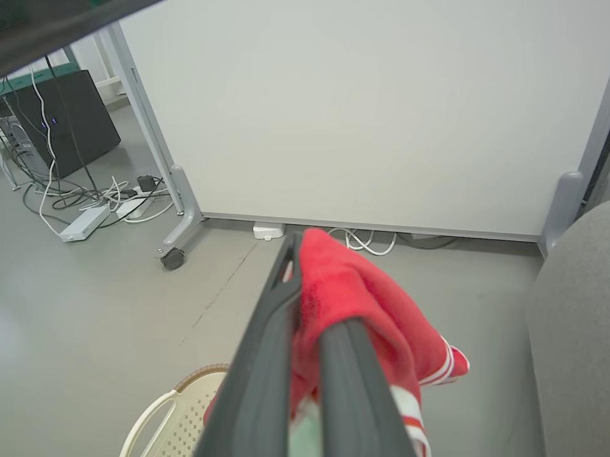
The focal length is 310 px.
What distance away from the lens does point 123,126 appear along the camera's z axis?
244.5 cm

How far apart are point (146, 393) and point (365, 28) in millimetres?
814

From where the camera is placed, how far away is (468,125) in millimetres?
596

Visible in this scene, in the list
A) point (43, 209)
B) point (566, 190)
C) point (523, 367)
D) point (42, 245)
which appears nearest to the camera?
point (523, 367)

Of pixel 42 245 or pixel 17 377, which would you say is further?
pixel 42 245

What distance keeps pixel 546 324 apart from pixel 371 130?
1.529 feet

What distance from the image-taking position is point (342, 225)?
845mm

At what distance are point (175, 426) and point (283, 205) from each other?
1.873 feet

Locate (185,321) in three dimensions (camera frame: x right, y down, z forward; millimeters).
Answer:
(-286, 223, 742)

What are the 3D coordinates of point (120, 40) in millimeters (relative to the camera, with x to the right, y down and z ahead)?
(-437, -446, 714)

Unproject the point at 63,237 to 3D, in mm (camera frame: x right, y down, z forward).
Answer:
(-888, 34, 1123)

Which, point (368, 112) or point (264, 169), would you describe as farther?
point (264, 169)

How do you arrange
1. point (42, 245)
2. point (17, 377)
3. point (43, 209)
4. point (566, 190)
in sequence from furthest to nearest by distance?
point (43, 209) → point (42, 245) → point (17, 377) → point (566, 190)

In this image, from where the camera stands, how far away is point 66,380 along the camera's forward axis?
0.66 metres

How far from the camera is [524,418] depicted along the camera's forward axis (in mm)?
476

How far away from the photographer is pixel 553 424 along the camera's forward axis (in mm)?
333

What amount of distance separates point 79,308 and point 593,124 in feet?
4.08

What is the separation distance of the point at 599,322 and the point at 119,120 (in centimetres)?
316.2

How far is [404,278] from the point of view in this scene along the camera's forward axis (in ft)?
2.46

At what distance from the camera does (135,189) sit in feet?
4.46

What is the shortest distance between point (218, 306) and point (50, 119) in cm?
163.7

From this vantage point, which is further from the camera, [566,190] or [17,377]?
[17,377]

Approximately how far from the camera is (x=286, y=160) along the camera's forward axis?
777 millimetres
